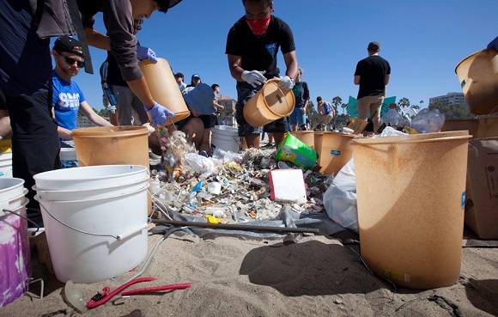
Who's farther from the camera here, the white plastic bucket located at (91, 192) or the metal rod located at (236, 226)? metal rod
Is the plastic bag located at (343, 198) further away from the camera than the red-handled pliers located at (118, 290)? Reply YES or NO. YES.
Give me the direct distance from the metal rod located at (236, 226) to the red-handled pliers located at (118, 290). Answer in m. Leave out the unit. 0.496
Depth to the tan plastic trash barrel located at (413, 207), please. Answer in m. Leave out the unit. 0.811
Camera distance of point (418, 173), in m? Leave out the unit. 0.797
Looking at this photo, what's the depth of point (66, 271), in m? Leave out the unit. 0.856
